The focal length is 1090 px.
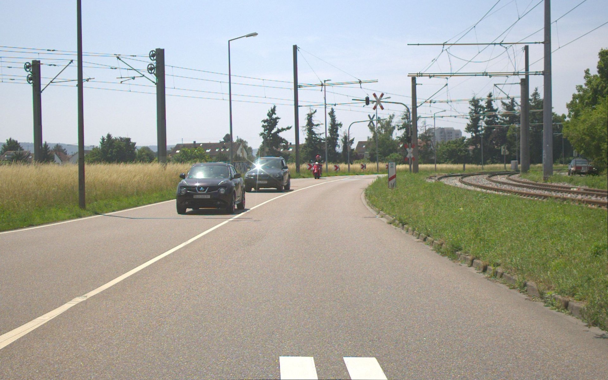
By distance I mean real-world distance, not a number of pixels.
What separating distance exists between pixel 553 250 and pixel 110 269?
6.49 m

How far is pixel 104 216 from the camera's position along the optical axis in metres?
32.2

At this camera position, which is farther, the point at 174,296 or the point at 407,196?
the point at 407,196

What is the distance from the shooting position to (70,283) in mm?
14447

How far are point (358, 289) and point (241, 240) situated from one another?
28.4ft

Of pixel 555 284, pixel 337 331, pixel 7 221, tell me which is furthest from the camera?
pixel 7 221

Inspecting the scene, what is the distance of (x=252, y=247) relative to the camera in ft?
67.2

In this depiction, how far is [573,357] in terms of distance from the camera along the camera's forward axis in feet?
30.1

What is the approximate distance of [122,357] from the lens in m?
8.84

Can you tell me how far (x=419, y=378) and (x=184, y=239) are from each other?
48.4 ft

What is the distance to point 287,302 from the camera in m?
12.4

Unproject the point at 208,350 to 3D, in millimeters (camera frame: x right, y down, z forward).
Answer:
(-800, 1391, 9249)

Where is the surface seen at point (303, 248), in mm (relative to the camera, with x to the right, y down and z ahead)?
(30, 1155, 20396)

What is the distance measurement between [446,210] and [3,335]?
17123 millimetres

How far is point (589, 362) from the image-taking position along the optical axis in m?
9.02

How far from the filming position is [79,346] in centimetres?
942

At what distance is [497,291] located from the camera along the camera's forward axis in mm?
13837

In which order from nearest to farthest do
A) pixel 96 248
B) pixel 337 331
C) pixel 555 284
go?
pixel 337 331 → pixel 555 284 → pixel 96 248

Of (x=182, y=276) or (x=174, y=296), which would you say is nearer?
(x=174, y=296)

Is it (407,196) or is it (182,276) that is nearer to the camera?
(182,276)

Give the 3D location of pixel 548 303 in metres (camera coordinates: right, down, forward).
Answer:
(2.88, 1.37, 12.66)

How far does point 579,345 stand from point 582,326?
3.99 ft

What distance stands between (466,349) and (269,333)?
6.12 feet
